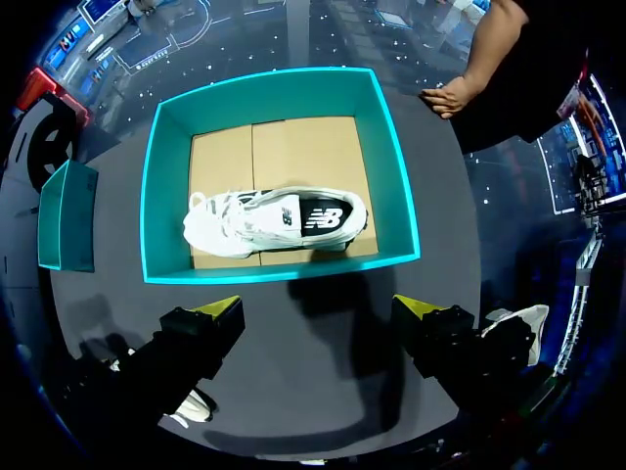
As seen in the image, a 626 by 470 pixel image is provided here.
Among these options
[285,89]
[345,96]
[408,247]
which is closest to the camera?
[408,247]

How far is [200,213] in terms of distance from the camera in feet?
0.94

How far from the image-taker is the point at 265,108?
1.088ft

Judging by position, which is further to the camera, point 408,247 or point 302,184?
point 302,184

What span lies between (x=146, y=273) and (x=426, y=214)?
501 mm

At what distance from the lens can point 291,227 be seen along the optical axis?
0.25 meters

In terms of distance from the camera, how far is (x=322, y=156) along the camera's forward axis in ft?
1.24

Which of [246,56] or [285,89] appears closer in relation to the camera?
[285,89]

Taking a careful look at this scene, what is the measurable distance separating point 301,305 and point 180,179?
32.9cm

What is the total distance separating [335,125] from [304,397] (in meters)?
0.57

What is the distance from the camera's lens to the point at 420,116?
0.41 meters

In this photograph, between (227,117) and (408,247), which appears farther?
(227,117)

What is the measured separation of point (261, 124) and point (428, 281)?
18.30 inches

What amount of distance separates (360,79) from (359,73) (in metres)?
0.02

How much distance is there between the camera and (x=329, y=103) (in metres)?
0.34

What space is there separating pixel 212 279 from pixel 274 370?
255mm

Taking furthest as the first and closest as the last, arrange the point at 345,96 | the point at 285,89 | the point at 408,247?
the point at 345,96 → the point at 285,89 → the point at 408,247

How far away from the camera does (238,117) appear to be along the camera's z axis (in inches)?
13.49

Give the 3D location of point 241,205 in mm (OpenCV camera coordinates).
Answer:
(-105, -29, 272)

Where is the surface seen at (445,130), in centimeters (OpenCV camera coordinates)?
(32.4, -24.1, 41.3)

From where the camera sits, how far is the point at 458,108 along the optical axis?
381mm

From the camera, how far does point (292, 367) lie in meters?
0.33

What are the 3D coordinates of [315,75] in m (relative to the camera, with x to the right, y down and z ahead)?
(-0.003, -0.235, 0.264)
